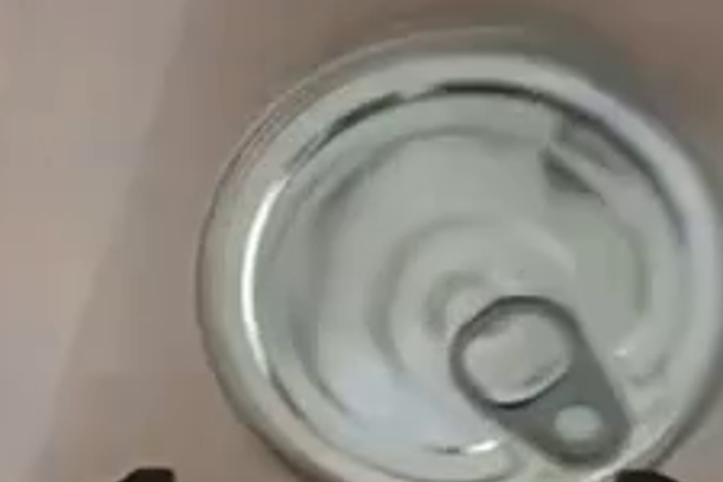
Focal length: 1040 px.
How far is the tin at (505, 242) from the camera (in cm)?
16.8
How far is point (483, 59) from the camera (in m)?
0.148
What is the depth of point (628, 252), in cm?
15.6
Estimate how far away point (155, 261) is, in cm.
21.6
